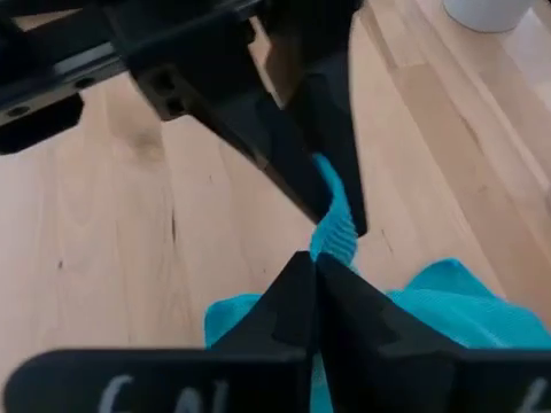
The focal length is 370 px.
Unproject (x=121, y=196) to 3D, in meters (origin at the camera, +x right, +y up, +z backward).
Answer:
(-0.129, 0.008, -0.315)

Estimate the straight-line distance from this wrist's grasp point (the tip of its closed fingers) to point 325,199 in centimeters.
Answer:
2.3

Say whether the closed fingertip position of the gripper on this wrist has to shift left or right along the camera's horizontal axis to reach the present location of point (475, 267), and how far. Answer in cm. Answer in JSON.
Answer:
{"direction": "right", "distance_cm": 14.7}

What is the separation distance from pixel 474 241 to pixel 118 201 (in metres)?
0.297

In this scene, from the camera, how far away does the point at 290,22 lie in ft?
0.357

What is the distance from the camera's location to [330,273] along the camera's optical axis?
89 millimetres

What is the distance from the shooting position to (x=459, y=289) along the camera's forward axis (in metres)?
0.281

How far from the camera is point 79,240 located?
0.297 meters

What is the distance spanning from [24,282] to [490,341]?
33.7 cm

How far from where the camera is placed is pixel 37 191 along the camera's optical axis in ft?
1.036

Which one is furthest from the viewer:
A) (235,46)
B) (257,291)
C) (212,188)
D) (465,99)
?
(465,99)

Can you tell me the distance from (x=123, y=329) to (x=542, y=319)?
0.313 m

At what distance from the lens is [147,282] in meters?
0.284

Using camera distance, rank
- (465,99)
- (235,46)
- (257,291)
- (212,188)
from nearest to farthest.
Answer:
(235,46)
(257,291)
(212,188)
(465,99)

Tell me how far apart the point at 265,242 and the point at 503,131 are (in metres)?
0.257

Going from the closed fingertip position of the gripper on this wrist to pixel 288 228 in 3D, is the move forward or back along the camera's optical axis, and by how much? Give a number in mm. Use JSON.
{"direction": "forward", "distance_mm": 197}

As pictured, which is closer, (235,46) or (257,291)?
(235,46)

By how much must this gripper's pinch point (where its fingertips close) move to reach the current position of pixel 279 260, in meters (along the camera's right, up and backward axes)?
(-0.010, -0.024, -0.185)

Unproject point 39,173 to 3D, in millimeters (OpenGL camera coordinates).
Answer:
(-202, 28, -323)

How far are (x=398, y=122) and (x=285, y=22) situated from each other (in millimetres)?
272

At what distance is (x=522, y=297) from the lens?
28.4cm

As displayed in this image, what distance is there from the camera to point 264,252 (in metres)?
0.296

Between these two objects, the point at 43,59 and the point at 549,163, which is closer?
the point at 43,59

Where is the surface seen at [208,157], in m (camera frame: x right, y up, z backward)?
(-0.059, 0.043, -0.334)

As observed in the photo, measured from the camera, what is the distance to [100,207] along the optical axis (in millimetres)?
310

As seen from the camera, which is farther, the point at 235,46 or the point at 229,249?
the point at 229,249
